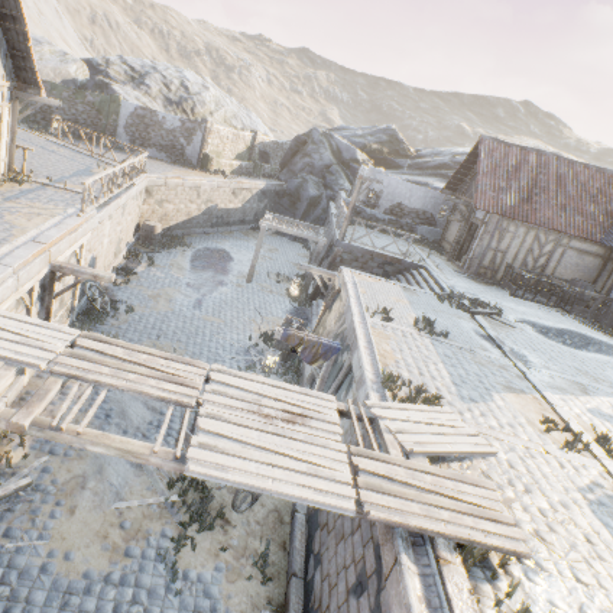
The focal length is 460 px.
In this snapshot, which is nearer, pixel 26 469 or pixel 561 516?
pixel 561 516

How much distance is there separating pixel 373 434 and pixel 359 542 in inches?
60.7

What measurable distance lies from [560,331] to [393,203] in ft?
42.4

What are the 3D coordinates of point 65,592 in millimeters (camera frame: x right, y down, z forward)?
(-3708, 4359, 6807)

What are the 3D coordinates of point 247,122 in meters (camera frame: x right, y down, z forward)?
(-5.75, -17.57, 42.93)

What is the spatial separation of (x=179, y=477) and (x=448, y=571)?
19.5 ft

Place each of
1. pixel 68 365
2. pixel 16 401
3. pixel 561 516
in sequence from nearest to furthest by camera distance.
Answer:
pixel 68 365
pixel 561 516
pixel 16 401

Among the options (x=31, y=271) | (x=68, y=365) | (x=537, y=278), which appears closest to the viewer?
(x=68, y=365)

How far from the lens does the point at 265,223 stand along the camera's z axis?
21.3 m

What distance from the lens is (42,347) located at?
6185 millimetres

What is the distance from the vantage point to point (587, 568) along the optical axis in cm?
632

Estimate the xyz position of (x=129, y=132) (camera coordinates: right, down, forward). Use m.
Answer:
(-11.75, -11.53, 28.85)

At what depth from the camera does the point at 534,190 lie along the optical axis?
22010 mm

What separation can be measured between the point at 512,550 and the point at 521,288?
18453 mm

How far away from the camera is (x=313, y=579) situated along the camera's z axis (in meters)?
7.77

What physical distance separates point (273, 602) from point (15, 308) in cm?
752

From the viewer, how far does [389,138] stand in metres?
42.0

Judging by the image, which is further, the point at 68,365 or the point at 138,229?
the point at 138,229

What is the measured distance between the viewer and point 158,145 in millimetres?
29436

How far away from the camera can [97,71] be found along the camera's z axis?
3371cm

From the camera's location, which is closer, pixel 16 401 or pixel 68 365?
pixel 68 365

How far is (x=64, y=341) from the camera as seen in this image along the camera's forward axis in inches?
259

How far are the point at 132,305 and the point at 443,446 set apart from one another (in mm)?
12309
